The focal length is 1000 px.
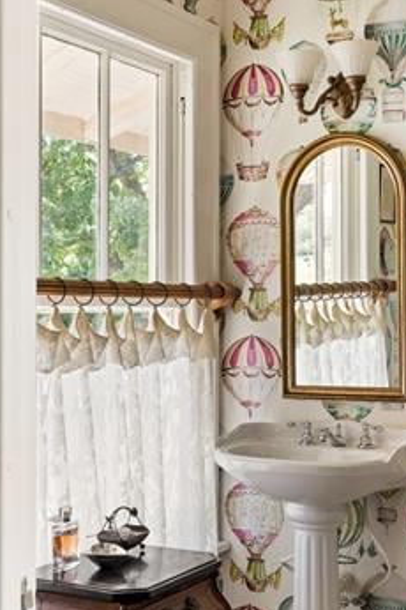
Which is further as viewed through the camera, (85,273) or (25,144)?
(85,273)

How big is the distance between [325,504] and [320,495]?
0.29ft

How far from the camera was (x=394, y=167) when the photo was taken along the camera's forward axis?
3.30 m

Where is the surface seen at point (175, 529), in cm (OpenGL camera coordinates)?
(-9, -76, -338)

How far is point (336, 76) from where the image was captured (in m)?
3.39

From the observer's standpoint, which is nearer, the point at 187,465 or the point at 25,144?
the point at 25,144

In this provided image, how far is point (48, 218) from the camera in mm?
2915

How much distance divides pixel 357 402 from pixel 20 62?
7.75 feet

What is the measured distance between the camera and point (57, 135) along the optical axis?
296cm

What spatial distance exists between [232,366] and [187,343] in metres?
0.25

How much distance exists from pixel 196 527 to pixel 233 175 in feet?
4.14

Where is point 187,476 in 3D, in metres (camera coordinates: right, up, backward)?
(-0.05, -0.59, -3.46)

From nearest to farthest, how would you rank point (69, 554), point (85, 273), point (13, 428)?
point (13, 428) < point (69, 554) < point (85, 273)

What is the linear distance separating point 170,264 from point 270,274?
366mm

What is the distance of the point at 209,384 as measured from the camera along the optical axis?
3.59 metres

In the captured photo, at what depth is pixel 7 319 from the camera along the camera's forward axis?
1226mm

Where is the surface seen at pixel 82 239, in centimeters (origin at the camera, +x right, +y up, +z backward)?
(-36, 20, -305)

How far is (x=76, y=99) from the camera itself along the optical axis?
304cm

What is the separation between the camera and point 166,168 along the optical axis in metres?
3.47

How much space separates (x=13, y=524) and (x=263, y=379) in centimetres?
239

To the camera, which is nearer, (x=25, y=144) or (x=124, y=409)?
(x=25, y=144)

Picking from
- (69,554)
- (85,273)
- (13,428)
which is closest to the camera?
(13,428)

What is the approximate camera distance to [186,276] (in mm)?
3524
